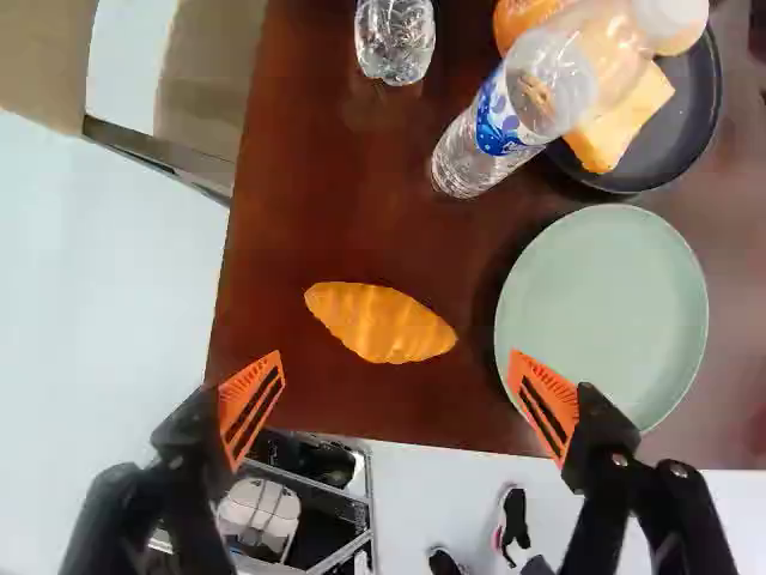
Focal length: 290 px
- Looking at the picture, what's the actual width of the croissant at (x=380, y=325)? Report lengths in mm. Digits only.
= 65
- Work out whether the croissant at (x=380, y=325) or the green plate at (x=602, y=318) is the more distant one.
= green plate
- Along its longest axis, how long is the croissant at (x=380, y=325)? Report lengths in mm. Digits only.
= 122
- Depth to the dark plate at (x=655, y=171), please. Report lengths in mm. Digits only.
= 300
